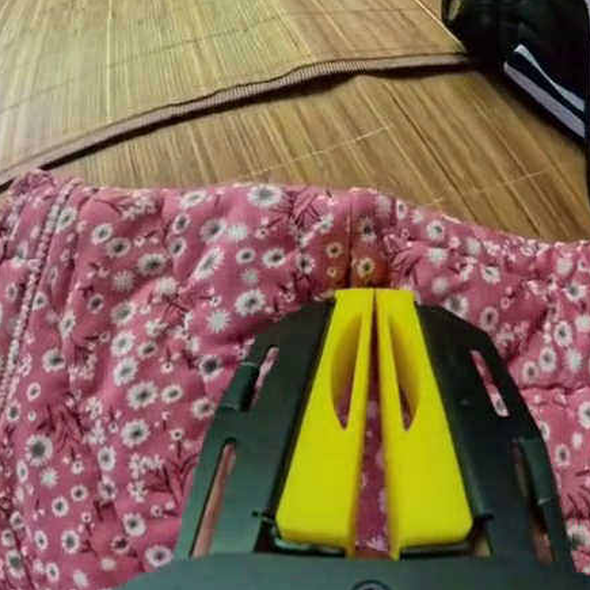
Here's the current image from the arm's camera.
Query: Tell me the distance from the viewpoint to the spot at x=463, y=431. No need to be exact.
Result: Estimated at 7 cm.
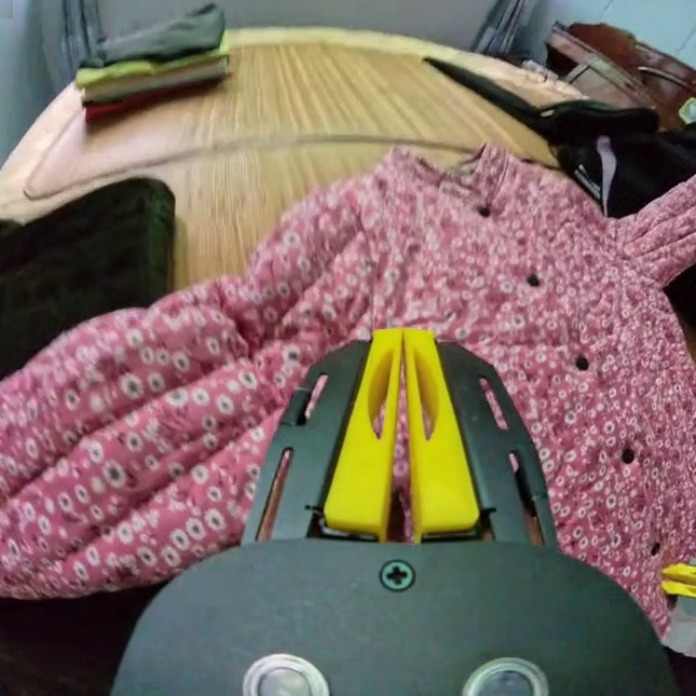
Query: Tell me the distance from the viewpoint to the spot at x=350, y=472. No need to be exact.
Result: Estimated at 7 cm.
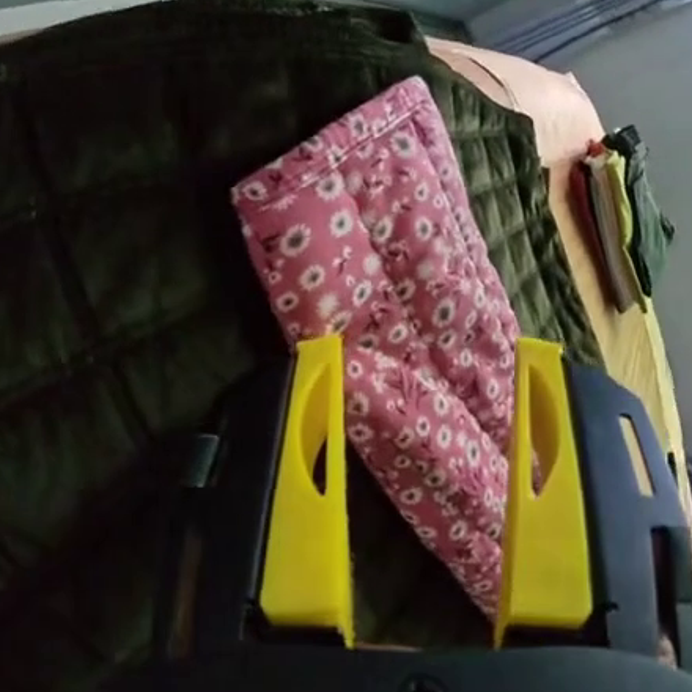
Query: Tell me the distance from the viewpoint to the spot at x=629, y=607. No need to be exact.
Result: Estimated at 5 cm.
